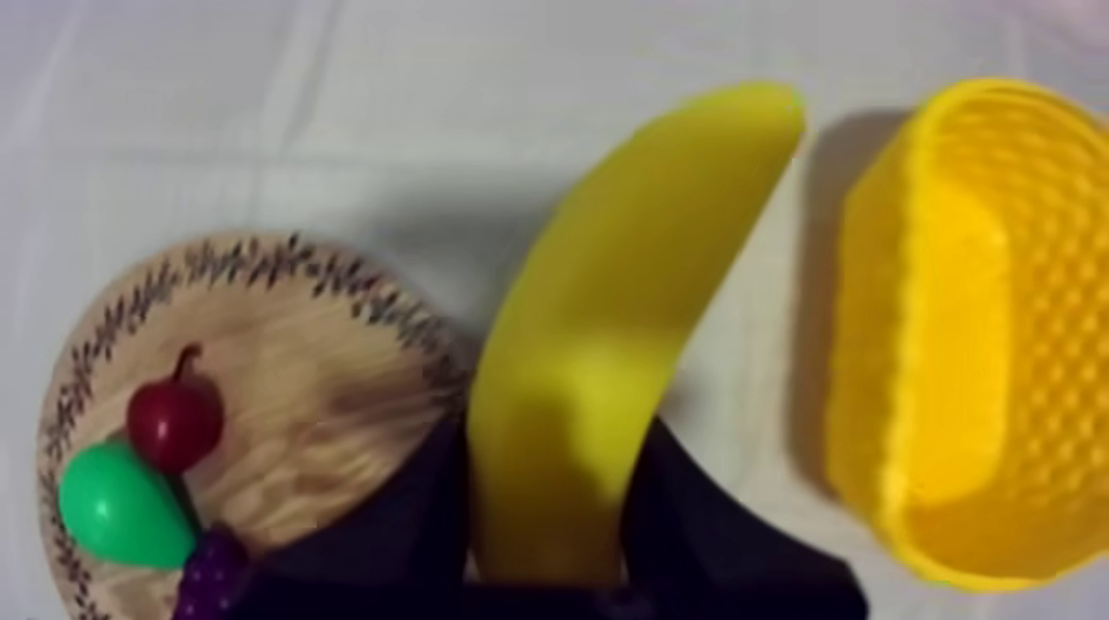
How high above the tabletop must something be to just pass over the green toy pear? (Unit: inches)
approx. 2.2 in
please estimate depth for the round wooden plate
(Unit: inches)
approx. 11.5 in
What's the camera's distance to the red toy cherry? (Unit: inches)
approx. 10.0 in
